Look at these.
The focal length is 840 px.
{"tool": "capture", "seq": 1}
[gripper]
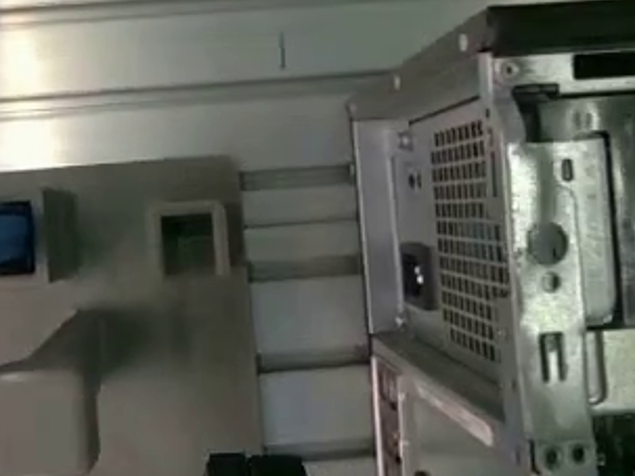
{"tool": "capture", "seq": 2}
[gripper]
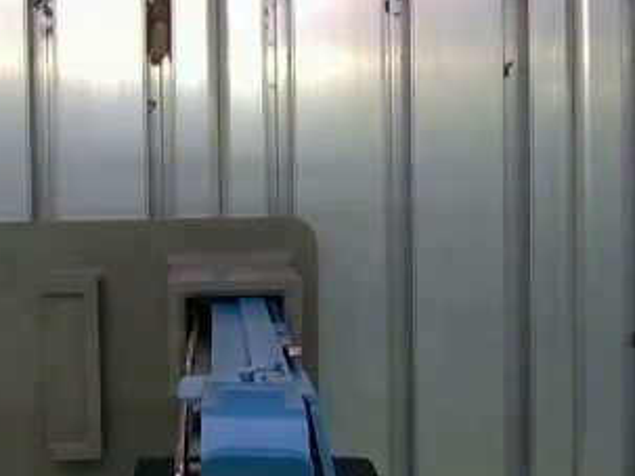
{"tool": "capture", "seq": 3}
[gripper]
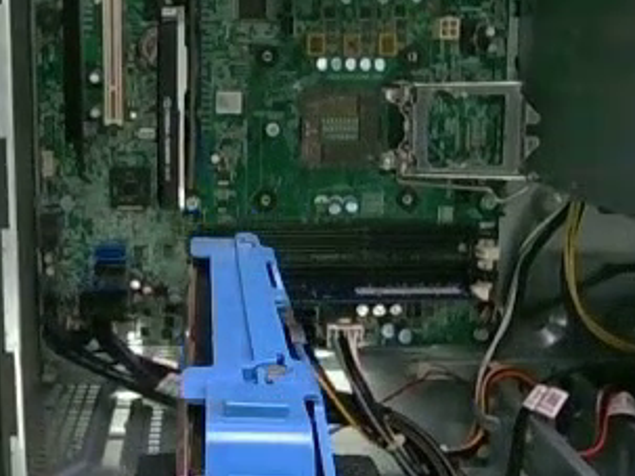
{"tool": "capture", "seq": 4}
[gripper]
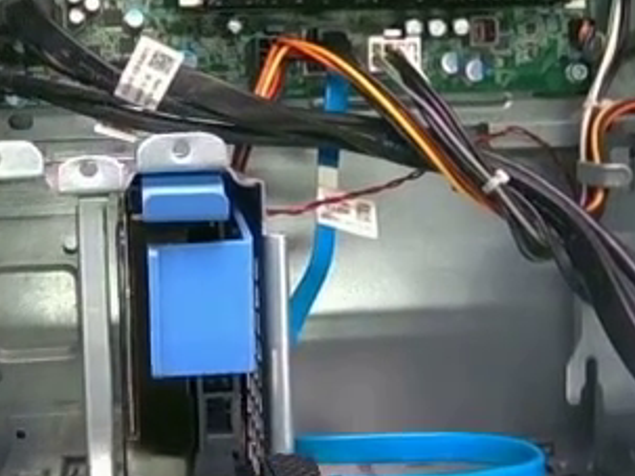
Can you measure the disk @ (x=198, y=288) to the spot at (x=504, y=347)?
~21.8 centimetres
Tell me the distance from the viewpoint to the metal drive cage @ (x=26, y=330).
~30.6 centimetres
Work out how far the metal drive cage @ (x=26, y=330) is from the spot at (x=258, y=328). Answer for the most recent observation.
~16.4 centimetres
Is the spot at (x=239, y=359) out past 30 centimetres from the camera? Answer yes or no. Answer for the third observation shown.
no
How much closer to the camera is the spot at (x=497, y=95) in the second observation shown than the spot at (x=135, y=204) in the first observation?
6.3 centimetres
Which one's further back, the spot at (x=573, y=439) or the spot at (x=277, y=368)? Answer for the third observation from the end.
the spot at (x=573, y=439)
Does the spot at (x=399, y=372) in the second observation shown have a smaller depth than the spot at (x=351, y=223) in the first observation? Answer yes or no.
yes
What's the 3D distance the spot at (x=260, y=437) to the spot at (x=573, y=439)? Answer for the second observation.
~20.0 centimetres
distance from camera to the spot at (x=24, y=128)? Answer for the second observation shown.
~26.9 centimetres
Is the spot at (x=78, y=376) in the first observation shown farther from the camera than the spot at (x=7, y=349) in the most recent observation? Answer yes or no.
no
